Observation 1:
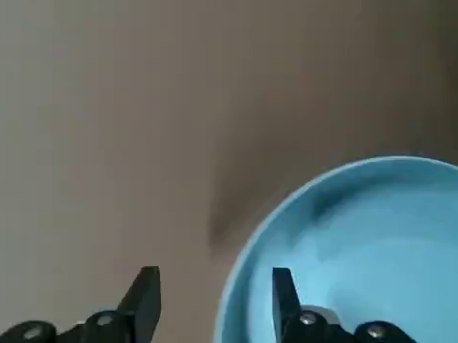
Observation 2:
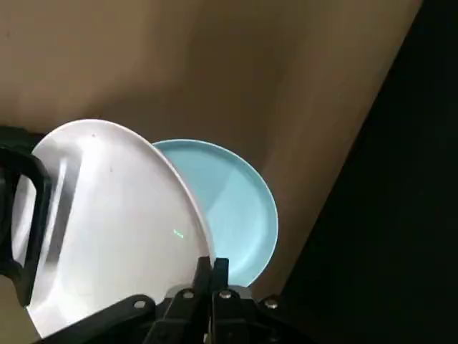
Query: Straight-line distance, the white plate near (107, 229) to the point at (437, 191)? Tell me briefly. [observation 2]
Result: About 57.0 cm.
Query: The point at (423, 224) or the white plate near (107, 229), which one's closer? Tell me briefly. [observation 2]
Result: The white plate near (107, 229), by the look of it.
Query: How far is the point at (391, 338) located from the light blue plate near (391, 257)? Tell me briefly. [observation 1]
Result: Approximately 10.9 cm.
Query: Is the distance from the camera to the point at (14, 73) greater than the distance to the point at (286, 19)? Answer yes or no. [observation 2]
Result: No.
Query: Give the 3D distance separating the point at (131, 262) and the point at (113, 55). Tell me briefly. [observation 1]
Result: Somewhere around 10.6 cm.
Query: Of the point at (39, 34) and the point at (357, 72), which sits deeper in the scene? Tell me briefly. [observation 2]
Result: The point at (357, 72), I'd say.
